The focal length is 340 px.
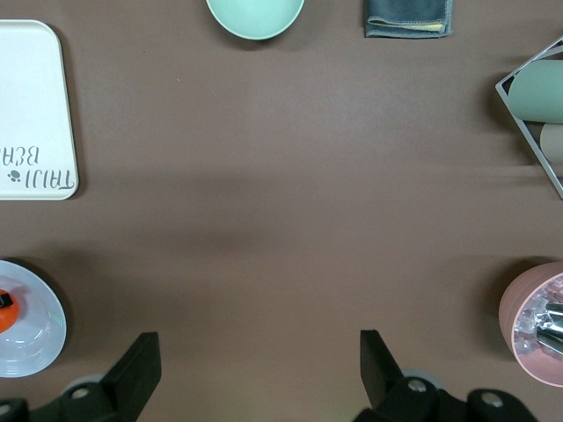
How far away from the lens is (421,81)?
0.511m

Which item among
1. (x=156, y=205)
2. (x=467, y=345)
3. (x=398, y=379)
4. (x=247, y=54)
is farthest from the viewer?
(x=467, y=345)

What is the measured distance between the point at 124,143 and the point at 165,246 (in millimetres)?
179

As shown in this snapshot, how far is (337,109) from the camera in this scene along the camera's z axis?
52.2cm

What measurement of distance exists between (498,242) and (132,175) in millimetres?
611

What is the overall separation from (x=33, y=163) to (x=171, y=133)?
0.233 m

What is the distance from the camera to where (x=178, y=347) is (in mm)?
613

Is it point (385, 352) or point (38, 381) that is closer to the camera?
point (385, 352)

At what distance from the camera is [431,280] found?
57.6 cm

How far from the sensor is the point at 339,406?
631 mm

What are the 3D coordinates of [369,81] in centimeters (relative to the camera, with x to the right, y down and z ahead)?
(12.9, -19.8, 51.2)

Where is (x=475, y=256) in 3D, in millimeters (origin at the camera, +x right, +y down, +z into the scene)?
(321, 73, 567)

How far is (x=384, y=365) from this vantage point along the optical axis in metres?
0.119

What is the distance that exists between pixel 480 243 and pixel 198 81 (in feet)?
1.718

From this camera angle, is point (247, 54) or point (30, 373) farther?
point (30, 373)

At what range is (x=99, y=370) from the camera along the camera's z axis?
62.7cm

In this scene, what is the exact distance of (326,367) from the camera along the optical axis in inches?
24.18

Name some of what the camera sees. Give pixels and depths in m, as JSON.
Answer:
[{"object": "pink bowl", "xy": [532, 321], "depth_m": 0.529}]
